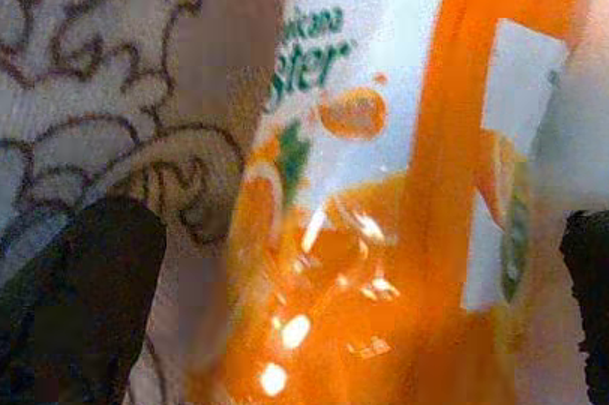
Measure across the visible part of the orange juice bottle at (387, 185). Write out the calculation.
Physical size ≈ 4.2 cm
Endpoints: (250, 161), (529, 211)
Size in pixels = √((529 − 250)² + (211 − 161)²) = 283 px
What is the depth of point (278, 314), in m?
0.08
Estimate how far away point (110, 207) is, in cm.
9.5
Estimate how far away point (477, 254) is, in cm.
8.5
